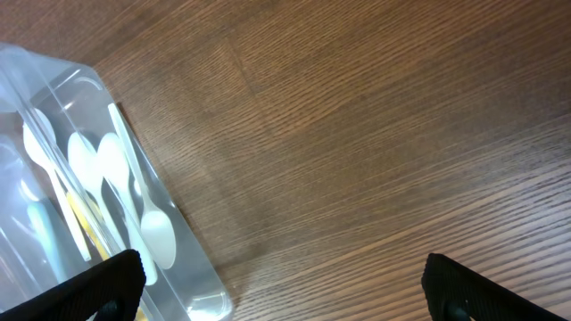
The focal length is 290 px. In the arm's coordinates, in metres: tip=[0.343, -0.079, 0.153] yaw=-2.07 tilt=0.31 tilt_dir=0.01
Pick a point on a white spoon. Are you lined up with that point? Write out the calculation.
White spoon: pixel (111, 160)
Going straight down, the gripper lands at: (313, 170)
Offset right in the image ≈ -0.200 m
Offset up in the image ≈ 0.003 m
Image right, in the arm's axes = (cos(yaw), sin(yaw)) = (cos(-2.07), sin(-2.07)) = (-0.479, -0.878)
Image up, in the arm's axes = (-sin(yaw), cos(yaw)) = (0.878, -0.479)
Move = offset right × image right + offset up × image up = -0.200 × (-0.479, -0.878) + 0.003 × (0.878, -0.479) = (0.098, 0.174) m
Goal = tip + move = (0.343, -0.079) + (0.098, 0.174) = (0.441, 0.095) m
Length of the move = √(0.098² + 0.174²) = 0.200 m
Lined up (within 0.02 m)? 0.200 ≥ 0.02, so no
